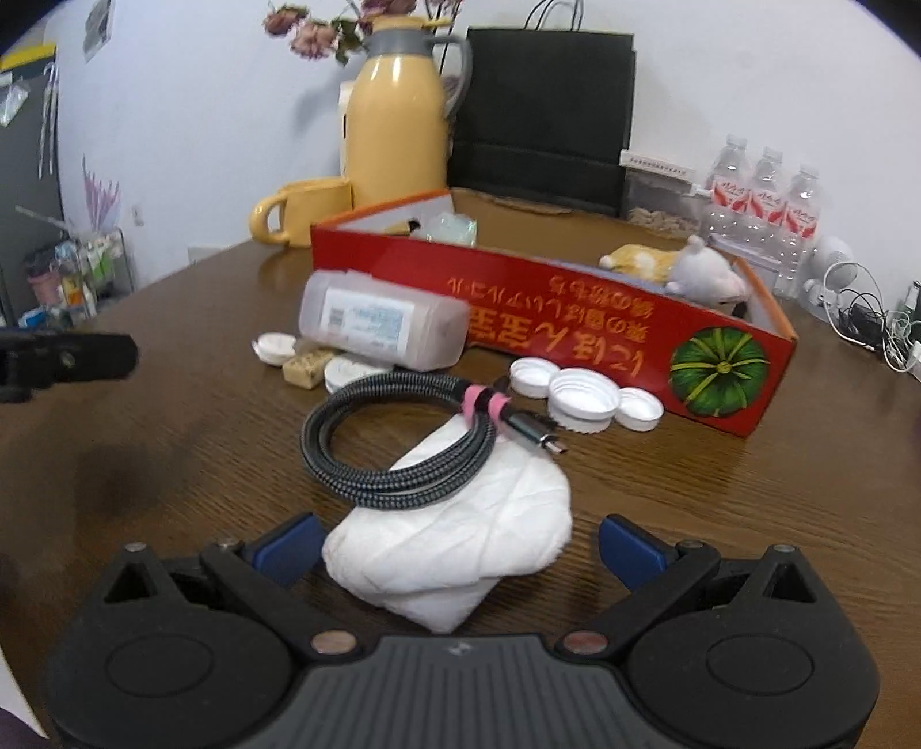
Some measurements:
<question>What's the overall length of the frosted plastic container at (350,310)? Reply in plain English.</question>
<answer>About 96 millimetres, I think.</answer>
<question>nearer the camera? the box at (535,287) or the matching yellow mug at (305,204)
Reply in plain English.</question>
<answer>Pretty sure it's the box.</answer>
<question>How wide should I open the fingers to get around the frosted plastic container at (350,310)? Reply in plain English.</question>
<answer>It's about 42 millimetres across.</answer>
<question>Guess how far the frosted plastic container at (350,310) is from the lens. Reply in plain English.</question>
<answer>Its depth is about 217 millimetres.</answer>
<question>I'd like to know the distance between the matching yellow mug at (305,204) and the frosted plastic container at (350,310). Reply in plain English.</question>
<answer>Estimated: 327 millimetres.</answer>
